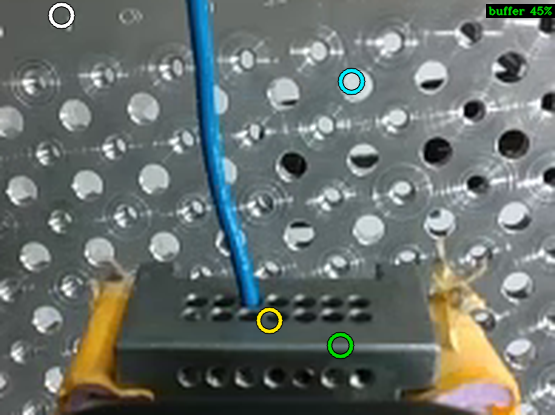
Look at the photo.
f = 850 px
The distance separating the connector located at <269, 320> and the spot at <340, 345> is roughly 1.1 centimeters.
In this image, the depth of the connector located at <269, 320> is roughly 11.3 centimeters.
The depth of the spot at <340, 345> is 10.8 centimeters.
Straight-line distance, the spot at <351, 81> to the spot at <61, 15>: 8.3 centimeters.
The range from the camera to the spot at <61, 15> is 24.6 centimeters.
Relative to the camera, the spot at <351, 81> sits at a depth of 24.2 centimeters.
